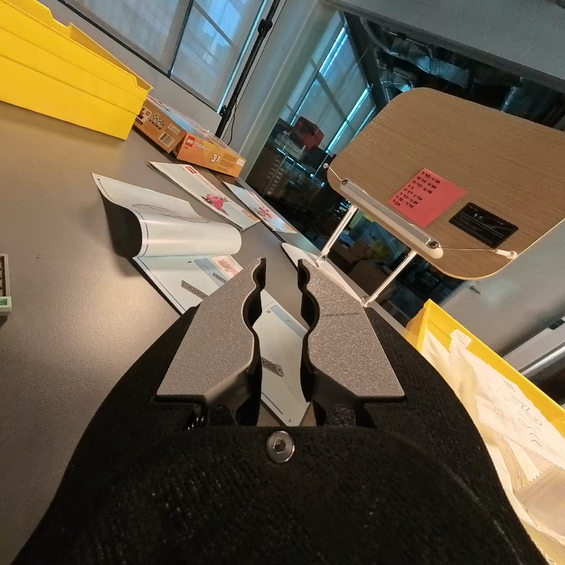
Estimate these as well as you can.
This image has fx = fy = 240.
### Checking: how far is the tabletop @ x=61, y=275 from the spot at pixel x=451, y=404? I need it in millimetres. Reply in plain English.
Going straight from the tabletop @ x=61, y=275 to the spot at pixel x=451, y=404 covers 225 millimetres.

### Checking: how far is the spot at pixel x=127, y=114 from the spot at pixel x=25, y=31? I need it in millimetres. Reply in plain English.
Going straight from the spot at pixel x=127, y=114 to the spot at pixel x=25, y=31 covers 142 millimetres.

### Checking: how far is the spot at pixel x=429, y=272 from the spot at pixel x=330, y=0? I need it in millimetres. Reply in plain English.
Going straight from the spot at pixel x=429, y=272 to the spot at pixel x=330, y=0 covers 3857 millimetres.

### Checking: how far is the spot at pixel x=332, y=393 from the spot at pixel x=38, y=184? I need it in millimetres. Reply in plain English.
Going straight from the spot at pixel x=332, y=393 to the spot at pixel x=38, y=184 covers 308 millimetres.

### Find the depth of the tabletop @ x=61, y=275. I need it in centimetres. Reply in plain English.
The range from the camera to the tabletop @ x=61, y=275 is 16.4 centimetres.

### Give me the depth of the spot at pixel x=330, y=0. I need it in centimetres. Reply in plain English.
Along the camera's viewing axis, the spot at pixel x=330, y=0 is 266.0 centimetres out.

